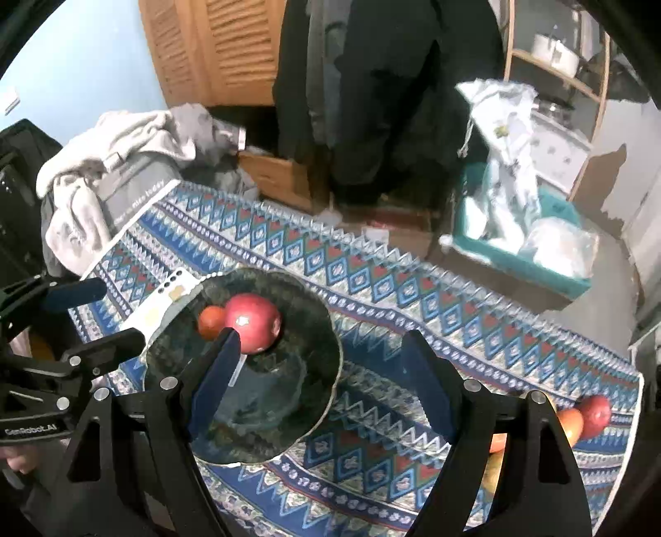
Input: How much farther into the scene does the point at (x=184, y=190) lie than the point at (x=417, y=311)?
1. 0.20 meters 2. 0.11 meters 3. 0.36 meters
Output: 1
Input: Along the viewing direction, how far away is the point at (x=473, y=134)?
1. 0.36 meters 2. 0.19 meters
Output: 1
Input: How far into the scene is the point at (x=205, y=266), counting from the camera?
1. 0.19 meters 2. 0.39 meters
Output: 2
